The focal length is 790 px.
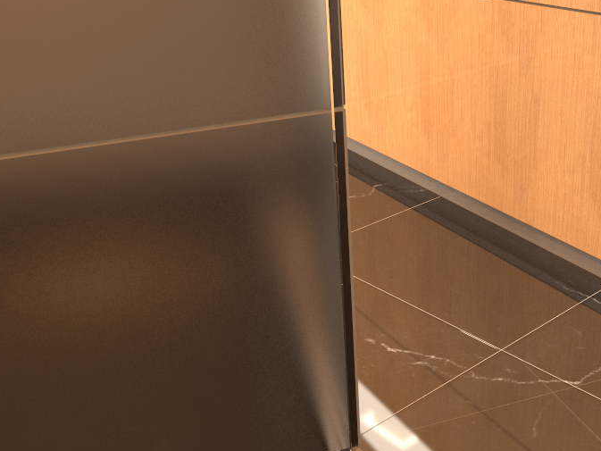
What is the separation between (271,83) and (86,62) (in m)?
0.35

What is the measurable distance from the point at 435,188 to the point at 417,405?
50 centimetres

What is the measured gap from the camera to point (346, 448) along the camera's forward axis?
208cm

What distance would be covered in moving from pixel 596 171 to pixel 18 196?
1058mm

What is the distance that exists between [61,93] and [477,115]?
768mm

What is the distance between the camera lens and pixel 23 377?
1.68 metres

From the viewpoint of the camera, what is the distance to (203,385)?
5.93ft

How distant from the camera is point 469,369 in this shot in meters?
1.40

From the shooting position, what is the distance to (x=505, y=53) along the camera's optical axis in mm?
1114

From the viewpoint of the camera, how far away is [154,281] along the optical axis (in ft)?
5.50

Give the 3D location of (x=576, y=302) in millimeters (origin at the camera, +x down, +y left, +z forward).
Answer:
(109, -391, 1106)

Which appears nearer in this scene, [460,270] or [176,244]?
[460,270]

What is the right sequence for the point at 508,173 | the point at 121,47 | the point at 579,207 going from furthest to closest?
1. the point at 121,47
2. the point at 508,173
3. the point at 579,207

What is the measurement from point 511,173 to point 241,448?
3.48 ft

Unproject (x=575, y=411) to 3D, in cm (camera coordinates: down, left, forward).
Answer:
(28, -41, 117)

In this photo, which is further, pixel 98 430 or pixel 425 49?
pixel 98 430

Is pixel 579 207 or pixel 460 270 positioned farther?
pixel 460 270

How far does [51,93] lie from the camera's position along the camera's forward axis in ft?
4.84

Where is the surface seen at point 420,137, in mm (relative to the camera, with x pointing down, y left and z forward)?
(-153, -207, 1363)

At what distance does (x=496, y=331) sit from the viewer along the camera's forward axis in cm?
130

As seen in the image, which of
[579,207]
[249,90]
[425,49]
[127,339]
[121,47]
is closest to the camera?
[579,207]

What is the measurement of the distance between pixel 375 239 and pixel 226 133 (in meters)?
0.37

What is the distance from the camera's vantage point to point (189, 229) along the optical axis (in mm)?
1655
